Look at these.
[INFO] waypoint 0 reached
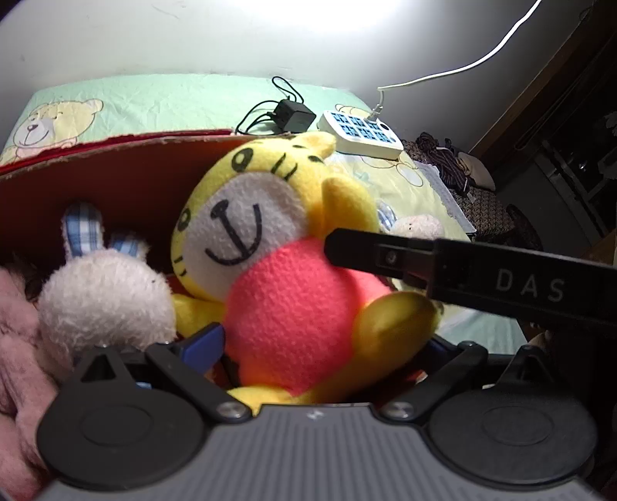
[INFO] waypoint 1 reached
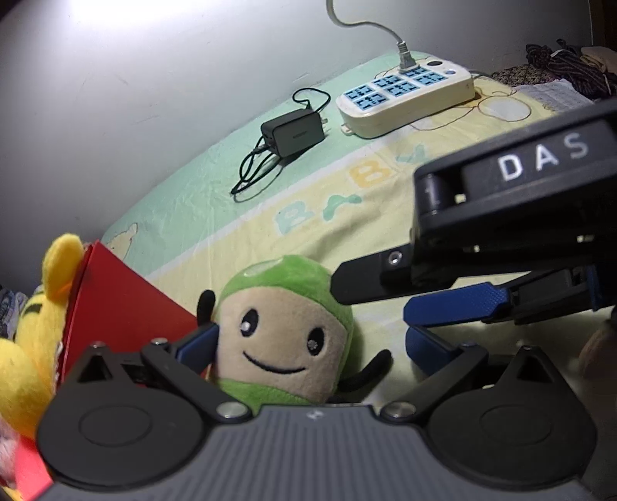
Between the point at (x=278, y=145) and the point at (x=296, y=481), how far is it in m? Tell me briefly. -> approx 0.315 meters
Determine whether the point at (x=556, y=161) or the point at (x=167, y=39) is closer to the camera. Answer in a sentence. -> The point at (x=556, y=161) sits closer.
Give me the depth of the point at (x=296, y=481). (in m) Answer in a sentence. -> I'd estimate 0.039 meters.
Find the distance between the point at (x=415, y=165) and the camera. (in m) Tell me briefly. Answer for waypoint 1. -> 0.243 meters.
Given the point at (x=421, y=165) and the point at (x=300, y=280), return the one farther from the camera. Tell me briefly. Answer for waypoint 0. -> Looks like the point at (x=421, y=165).
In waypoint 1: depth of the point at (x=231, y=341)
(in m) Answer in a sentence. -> That's 0.123 meters.
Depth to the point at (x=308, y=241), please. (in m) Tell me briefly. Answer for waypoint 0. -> Roughly 0.141 meters from the viewpoint.
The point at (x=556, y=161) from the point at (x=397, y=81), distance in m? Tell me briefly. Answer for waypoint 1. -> 0.327 meters or so.
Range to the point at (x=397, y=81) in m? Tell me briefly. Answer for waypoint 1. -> Roughly 0.294 meters from the viewpoint.
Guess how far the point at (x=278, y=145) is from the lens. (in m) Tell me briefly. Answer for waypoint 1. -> Roughly 0.305 meters from the viewpoint.
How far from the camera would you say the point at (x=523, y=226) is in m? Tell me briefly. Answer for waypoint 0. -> 1.932 meters from the camera.
